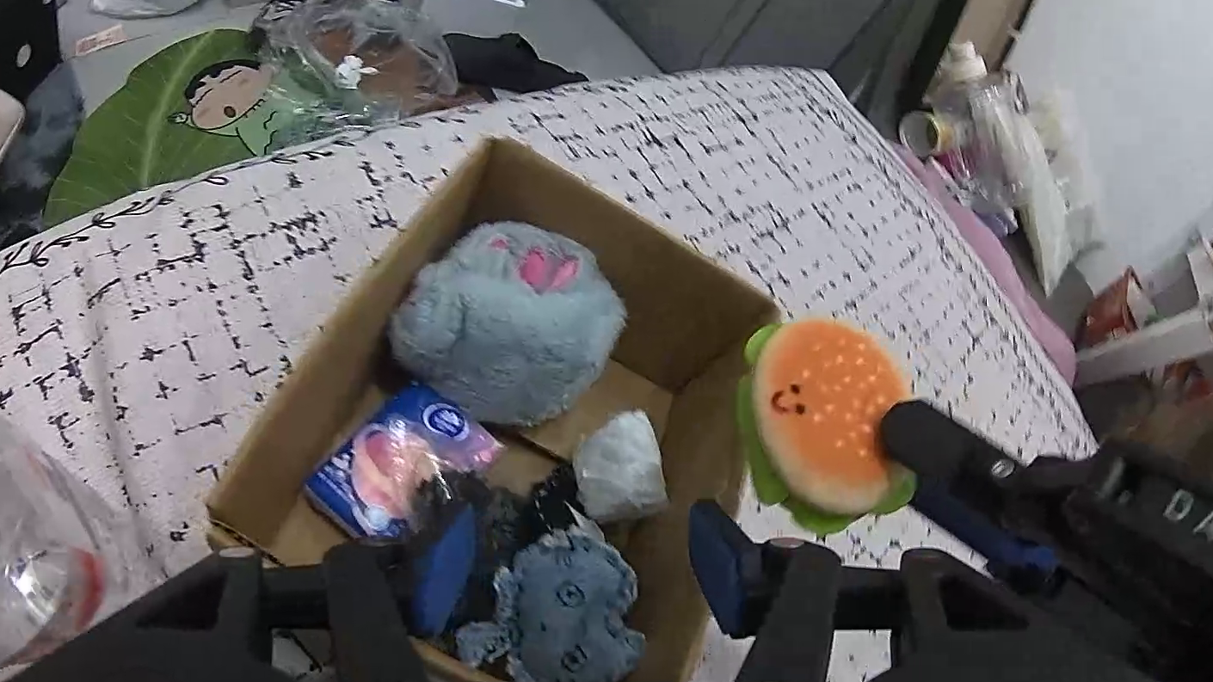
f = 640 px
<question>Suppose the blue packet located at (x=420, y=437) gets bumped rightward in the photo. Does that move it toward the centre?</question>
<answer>yes</answer>
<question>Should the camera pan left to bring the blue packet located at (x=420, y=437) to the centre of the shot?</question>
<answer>yes</answer>
